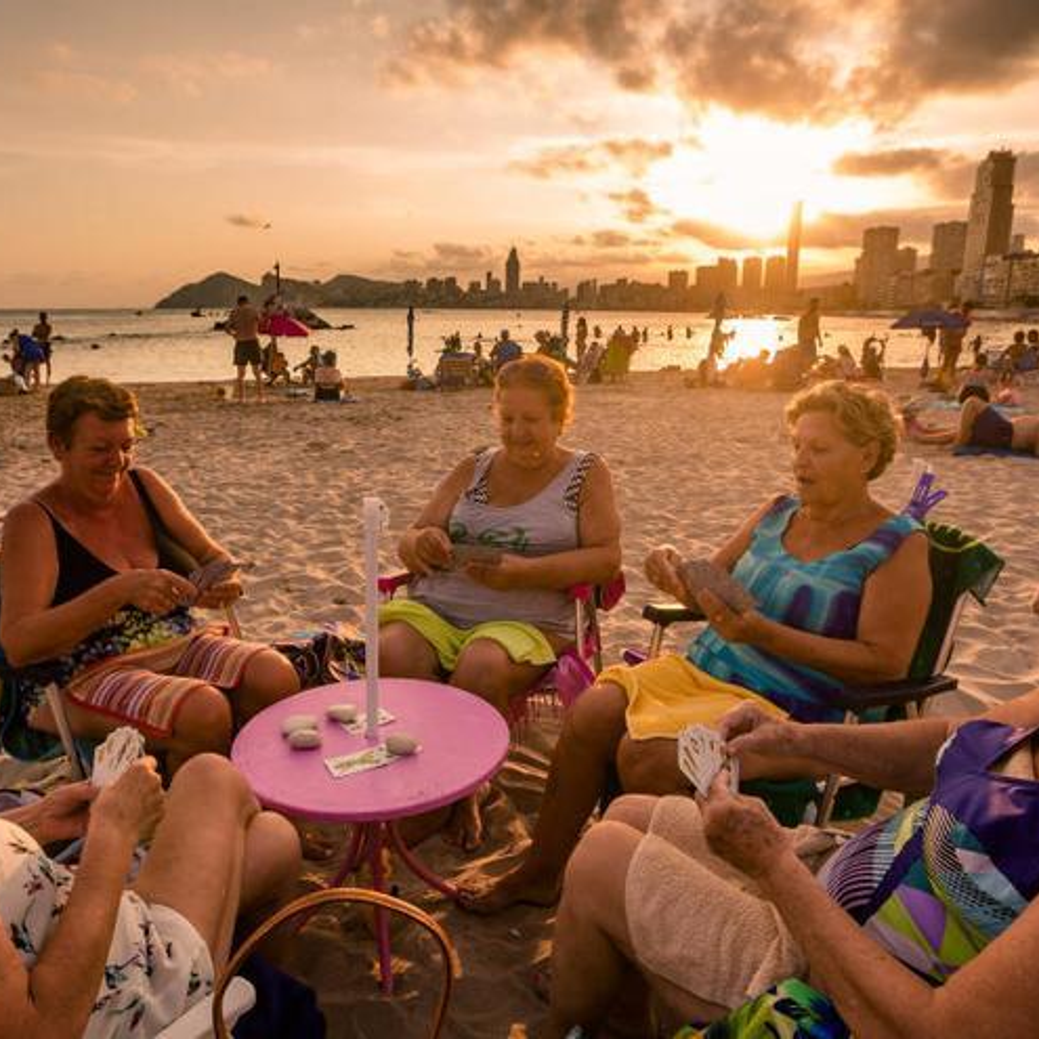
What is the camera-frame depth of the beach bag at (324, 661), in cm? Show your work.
Edge pixels: (283, 655), (364, 639)
Real size across the view ~ 32.8 cm
Size in pixels = sqrt((364 - 283)**2 + (655 - 639)**2) = 83 px
Focal length ~ 810 px
Distance = focal length * real size / size in pixels = 810 * 32.8 / 83 = 320.1 cm
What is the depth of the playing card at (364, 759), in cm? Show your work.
Edge pixels: (328, 773), (397, 756)
Real size across the view ~ 19.4 cm
Size in pixels = sqrt((397 - 328)**2 + (773 - 756)**2) = 71 px
Distance = focal length * real size / size in pixels = 810 * 19.4 / 71 = 221.3 cm
